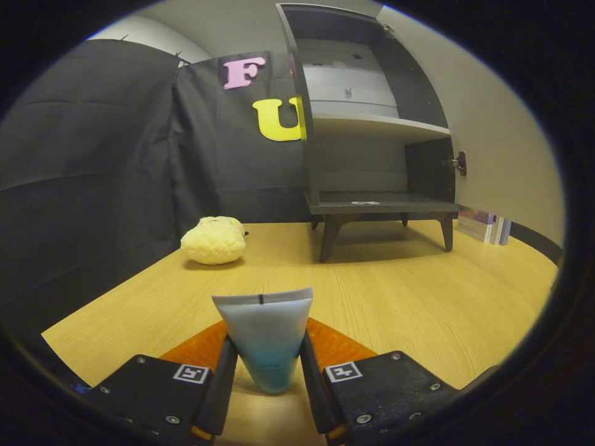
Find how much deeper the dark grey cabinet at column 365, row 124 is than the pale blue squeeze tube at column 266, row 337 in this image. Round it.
26 centimeters

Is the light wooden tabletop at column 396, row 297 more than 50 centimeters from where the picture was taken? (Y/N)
N

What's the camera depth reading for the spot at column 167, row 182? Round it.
74 centimeters

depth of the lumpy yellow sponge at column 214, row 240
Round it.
35 centimeters

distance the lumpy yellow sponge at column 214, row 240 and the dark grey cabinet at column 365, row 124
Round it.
40 centimeters

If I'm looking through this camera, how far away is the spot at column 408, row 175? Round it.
58 centimeters

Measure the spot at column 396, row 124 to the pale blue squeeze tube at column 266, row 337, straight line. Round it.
43 centimeters

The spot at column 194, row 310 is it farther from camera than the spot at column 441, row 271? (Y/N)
N

